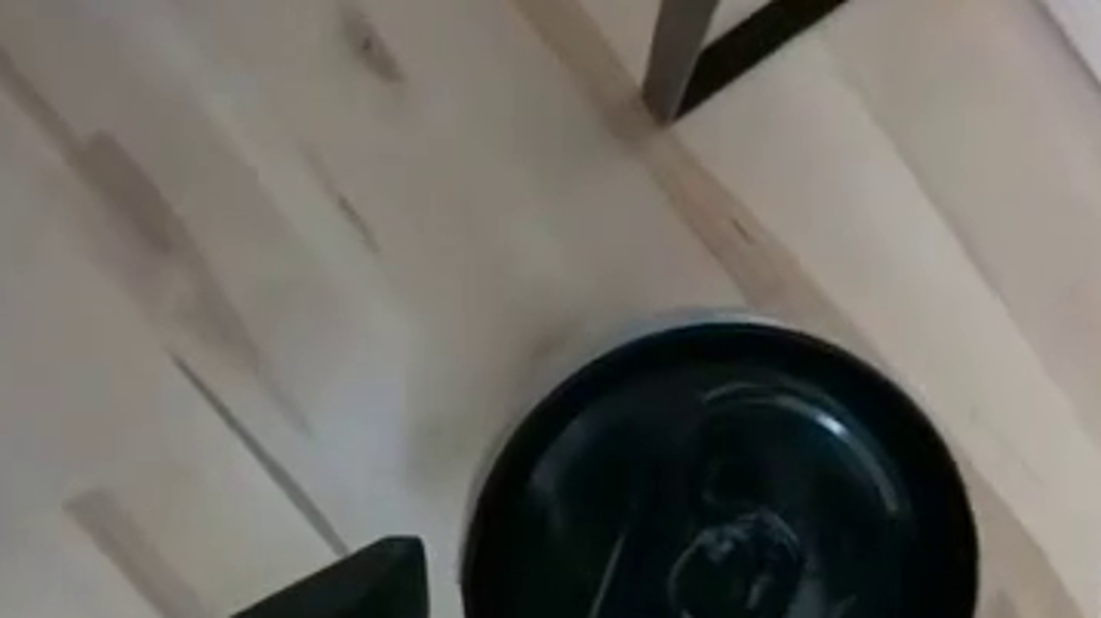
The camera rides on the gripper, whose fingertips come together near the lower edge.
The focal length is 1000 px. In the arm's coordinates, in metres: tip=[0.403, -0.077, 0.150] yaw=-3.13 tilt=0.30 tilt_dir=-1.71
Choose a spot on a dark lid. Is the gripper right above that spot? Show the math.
Dark lid: at (718, 564)
Going straight down, the gripper lands at: (791, 584)
Offset right in the picture ≈ -0.008 m
Offset up in the picture ≈ 0.003 m
Picture right, in the arm's axes = (cos(yaw), sin(yaw)) = (cos(-3.13), sin(-3.13)) = (-1.000, -0.012)
Picture up, in the arm's axes = (-sin(yaw), cos(yaw)) = (0.012, -1.000)
Move = offset right * picture right + offset up * picture up = -0.008 * (-1.000, -0.012) + 0.003 * (0.012, -1.000) = (0.008, -0.003) m
Goal = tip + move = (0.403, -0.077) + (0.008, -0.003) = (0.411, -0.080) m
Distance to move = sqrt(0.008^2 + (-0.003)^2) = 0.009 m
Lined up (within 0.02 m)? 0.009 < 0.02, so yes
